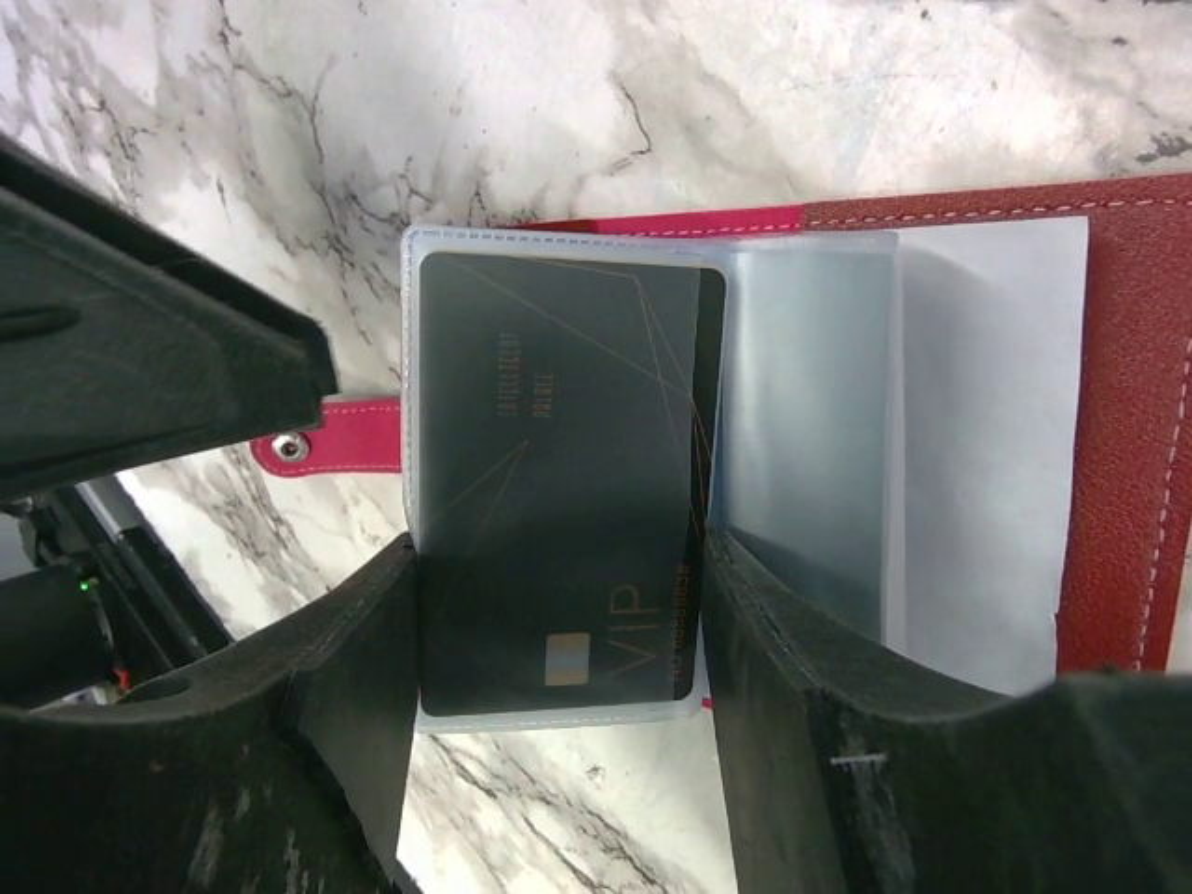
<question>How big is the black credit card along its longest side?</question>
<answer>In the real world, the longest dimension of the black credit card is about 3.2 in.</answer>
<question>narrower than 2.6 in, the black credit card?</question>
<answer>Yes.</answer>
